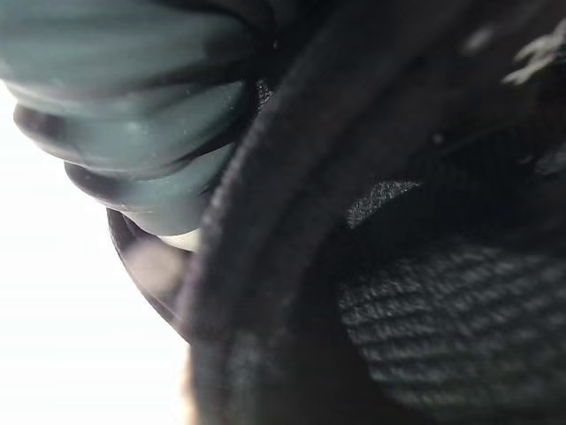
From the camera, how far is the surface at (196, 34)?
about 7.0 centimeters
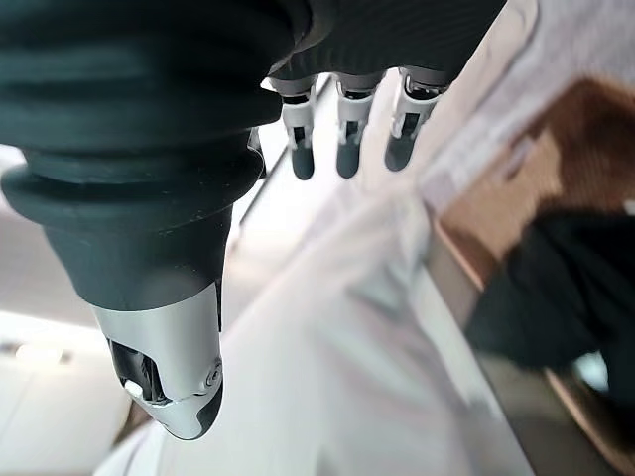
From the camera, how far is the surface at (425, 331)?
about 44.9 centimeters
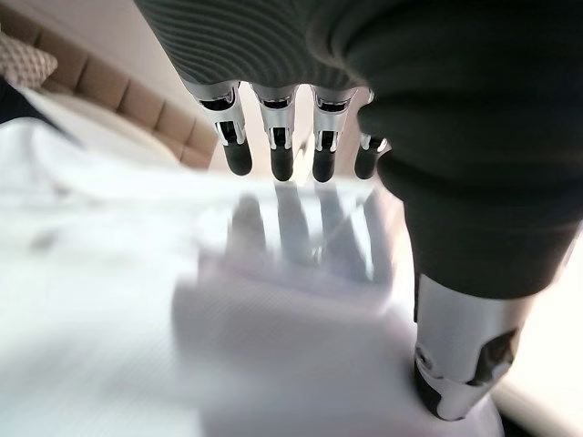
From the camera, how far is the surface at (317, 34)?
about 5.7 centimeters
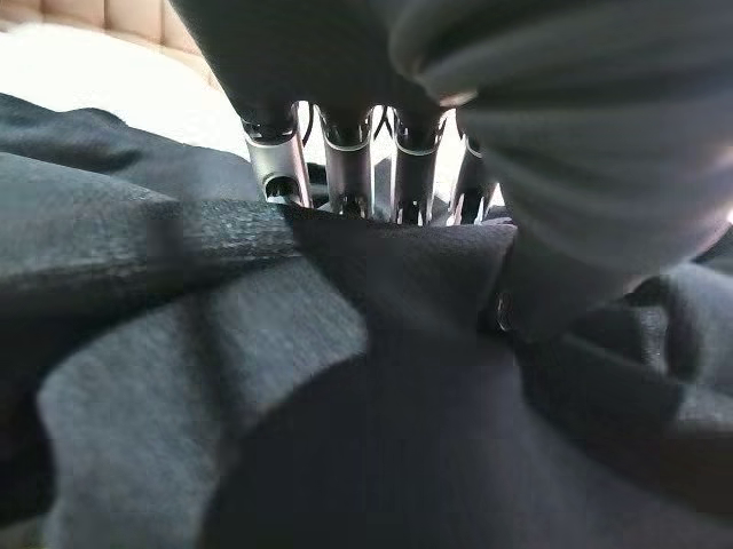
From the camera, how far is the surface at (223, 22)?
about 6.2 centimeters
